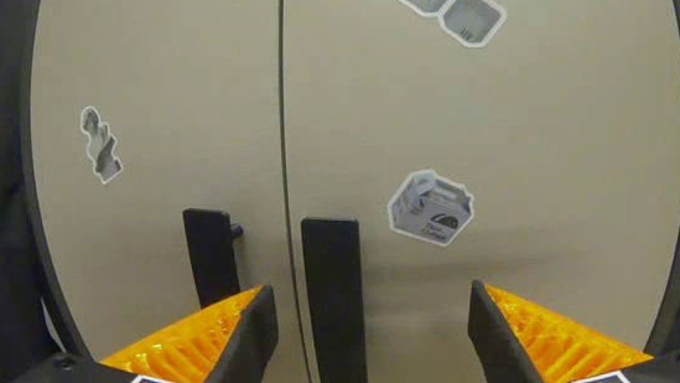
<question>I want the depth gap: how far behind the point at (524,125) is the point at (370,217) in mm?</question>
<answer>32</answer>
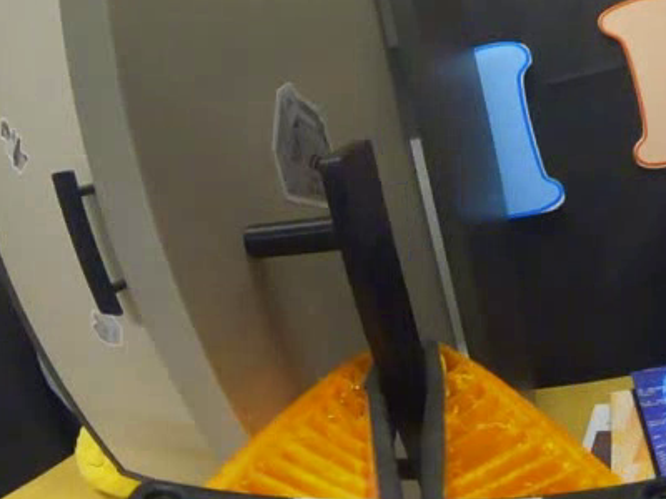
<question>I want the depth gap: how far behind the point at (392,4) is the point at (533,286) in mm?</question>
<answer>582</answer>
